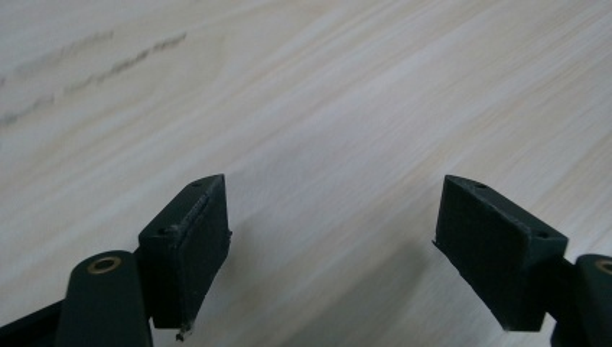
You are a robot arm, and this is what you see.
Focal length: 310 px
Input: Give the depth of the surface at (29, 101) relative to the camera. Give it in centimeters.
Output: Approximately 14 cm.
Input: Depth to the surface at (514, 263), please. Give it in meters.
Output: Approximately 0.07 m.
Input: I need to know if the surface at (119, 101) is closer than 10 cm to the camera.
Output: No.
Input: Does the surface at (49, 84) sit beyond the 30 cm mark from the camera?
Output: No.
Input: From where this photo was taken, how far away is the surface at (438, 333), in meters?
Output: Approximately 0.10 m.
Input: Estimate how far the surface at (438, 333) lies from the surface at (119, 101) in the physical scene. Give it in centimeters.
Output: Approximately 16 cm.
